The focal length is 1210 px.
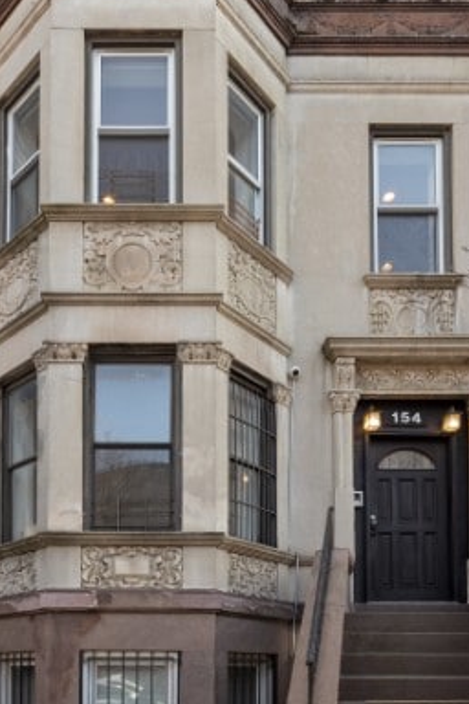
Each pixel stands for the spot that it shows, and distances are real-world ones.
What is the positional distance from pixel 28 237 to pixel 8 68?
2.14m

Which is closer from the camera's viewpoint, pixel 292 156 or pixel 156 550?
pixel 156 550

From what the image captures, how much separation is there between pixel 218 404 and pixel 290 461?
1.71m

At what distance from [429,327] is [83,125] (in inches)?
174

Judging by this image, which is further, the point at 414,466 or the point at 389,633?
the point at 414,466

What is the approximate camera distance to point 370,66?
14.1m

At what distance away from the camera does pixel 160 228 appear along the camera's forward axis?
12184 millimetres

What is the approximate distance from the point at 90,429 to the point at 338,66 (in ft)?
17.2

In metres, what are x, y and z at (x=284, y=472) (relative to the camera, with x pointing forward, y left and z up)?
(13.29, -0.55, -1.31)

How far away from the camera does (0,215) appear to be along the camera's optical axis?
13338 millimetres

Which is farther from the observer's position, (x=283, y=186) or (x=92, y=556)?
(x=283, y=186)

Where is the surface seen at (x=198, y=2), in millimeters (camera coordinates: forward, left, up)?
(12379, 367, 3559)

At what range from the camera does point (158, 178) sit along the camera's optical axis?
12.4 m

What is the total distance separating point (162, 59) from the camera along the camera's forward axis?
41.4ft

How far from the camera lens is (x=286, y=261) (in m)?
13.6

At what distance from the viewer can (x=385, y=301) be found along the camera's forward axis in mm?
13664

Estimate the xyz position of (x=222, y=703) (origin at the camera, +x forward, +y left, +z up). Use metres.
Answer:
(11.58, 0.12, -3.35)

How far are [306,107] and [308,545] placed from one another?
195 inches

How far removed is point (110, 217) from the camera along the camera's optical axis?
39.8 ft

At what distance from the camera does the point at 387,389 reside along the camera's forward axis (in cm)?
1363

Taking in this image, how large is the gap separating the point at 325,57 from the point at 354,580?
233 inches
